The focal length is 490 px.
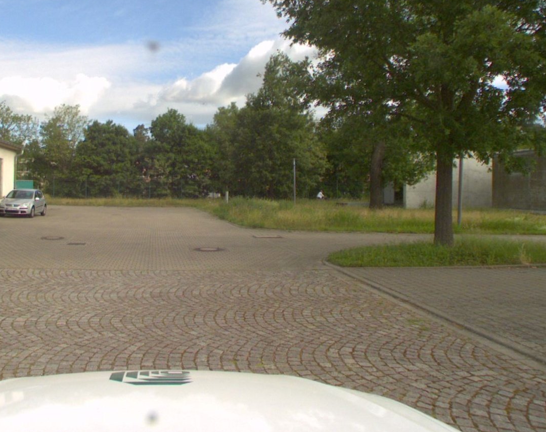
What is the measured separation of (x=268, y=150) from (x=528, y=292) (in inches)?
1508

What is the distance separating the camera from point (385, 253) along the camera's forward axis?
10915mm

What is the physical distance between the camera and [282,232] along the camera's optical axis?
703 inches

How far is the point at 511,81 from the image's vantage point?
11819 millimetres

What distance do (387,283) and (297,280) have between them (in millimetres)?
1319

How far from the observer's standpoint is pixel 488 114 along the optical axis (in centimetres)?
1313

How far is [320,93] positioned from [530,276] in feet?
15.8

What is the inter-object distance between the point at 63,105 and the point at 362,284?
54.9 m

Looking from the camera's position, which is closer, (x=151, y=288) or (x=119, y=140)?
(x=151, y=288)

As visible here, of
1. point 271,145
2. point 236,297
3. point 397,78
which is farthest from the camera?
point 271,145

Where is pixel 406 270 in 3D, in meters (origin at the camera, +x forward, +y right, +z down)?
(9.85, 2.21, 0.93)

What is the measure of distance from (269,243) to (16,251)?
23.4 feet

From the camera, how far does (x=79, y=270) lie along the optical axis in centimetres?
839

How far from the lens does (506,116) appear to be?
13.3 m

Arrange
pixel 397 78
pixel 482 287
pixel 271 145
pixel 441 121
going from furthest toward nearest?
pixel 271 145 > pixel 397 78 > pixel 441 121 > pixel 482 287

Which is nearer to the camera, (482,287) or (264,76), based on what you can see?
(482,287)

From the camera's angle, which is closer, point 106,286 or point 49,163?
point 106,286

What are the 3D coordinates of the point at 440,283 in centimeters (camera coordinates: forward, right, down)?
(863, 240, 100)

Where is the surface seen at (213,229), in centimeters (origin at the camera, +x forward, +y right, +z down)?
(1868, -241, 52)

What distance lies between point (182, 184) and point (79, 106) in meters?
15.8

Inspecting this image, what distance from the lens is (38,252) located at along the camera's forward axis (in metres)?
11.2

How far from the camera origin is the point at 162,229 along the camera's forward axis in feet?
61.5

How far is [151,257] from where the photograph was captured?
35.1ft
